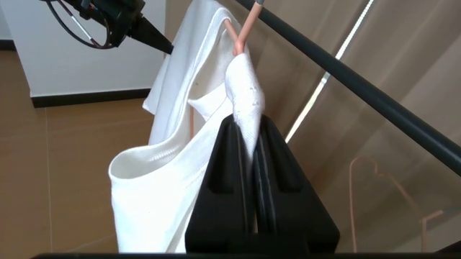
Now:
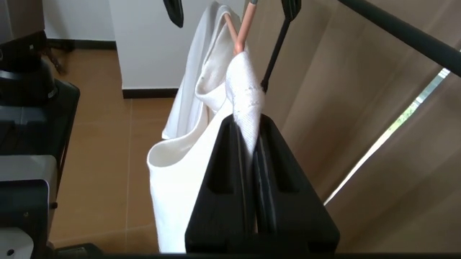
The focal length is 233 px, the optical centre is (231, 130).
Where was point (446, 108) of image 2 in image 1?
[334, 99]
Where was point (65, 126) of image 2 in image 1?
out of view
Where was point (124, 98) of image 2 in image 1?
[35, 107]
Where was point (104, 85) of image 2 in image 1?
[3, 93]
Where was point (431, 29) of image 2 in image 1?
[318, 34]
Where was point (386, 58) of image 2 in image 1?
[289, 58]
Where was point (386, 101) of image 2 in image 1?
[293, 95]
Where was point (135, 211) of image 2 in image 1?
[60, 234]
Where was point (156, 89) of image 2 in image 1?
[75, 95]
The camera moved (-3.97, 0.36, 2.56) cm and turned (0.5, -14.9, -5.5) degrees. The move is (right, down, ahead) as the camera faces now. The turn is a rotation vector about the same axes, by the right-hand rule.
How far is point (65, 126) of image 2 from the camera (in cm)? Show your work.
In image 1: out of view, so can't triangulate
Depth by eye ≈ 45.8 cm
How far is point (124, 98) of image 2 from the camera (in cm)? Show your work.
In image 1: (35, 107)
Lens distortion: too large to triangulate
Depth by eye ≈ 187.7 cm
